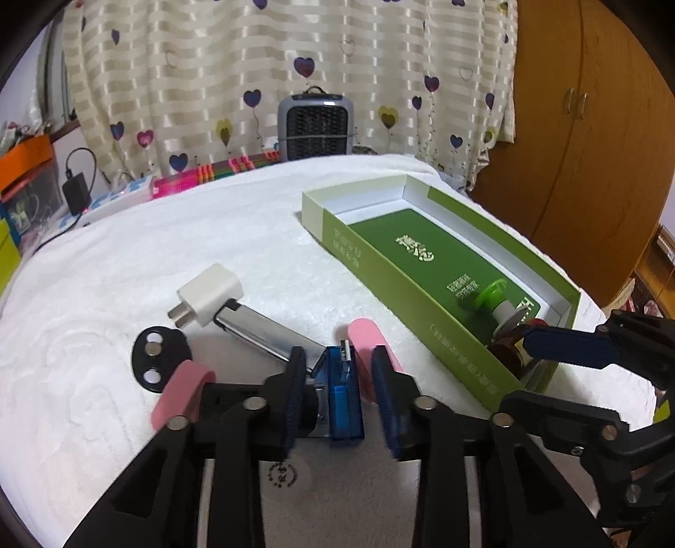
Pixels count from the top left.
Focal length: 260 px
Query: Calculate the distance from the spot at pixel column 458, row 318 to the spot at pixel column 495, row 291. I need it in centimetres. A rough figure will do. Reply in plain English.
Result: Straight-line distance, the spot at pixel column 458, row 318 to the spot at pixel column 495, row 291: 3 cm.
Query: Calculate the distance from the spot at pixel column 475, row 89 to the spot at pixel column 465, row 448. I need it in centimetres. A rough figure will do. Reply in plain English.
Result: Straight-line distance, the spot at pixel column 475, row 89 to the spot at pixel column 465, row 448: 96 cm.
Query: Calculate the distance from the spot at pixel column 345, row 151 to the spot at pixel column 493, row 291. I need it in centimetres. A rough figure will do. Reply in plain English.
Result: Straight-line distance, the spot at pixel column 345, row 151 to the spot at pixel column 493, row 291: 32 cm.
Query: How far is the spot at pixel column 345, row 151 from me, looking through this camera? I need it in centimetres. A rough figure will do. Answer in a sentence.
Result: In camera coordinates, the spot at pixel column 345, row 151 has a depth of 37 cm.
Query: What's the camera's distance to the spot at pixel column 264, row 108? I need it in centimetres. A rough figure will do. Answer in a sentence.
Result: The spot at pixel column 264, row 108 is at a depth of 49 cm.
